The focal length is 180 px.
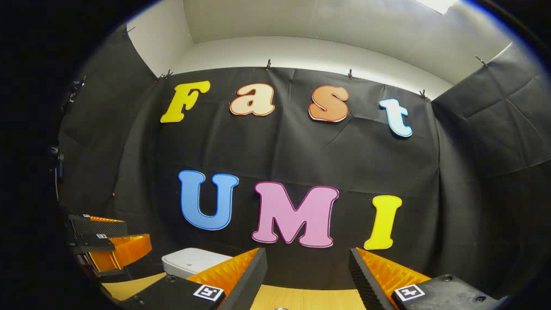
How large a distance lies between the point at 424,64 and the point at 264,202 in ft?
10.628

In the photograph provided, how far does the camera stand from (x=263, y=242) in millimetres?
669

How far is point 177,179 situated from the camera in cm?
78.6

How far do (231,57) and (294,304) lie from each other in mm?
2852

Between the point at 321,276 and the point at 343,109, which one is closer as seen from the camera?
the point at 321,276

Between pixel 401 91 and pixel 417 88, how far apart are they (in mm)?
1524

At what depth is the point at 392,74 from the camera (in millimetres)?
1819

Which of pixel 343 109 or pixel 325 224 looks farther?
pixel 343 109

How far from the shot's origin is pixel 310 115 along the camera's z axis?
0.828 meters

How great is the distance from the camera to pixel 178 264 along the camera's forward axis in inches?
13.51

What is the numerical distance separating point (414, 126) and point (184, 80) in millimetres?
1479

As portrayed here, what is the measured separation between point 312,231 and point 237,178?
41.3 cm

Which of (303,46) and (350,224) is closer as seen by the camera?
(350,224)

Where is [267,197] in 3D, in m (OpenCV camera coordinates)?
(-0.038, 0.199, 0.710)

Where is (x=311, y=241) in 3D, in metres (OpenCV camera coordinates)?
(0.143, 0.409, 0.637)

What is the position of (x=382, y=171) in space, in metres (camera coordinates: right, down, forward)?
(0.485, 0.077, 0.686)

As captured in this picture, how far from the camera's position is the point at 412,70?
1.807 m

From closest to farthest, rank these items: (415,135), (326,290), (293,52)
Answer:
(326,290) → (415,135) → (293,52)

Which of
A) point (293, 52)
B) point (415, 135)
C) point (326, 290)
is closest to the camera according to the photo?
point (326, 290)

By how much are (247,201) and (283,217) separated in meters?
0.174

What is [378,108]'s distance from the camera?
32.25 inches

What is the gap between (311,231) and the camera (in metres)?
0.647

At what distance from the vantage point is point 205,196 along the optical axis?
74.6cm
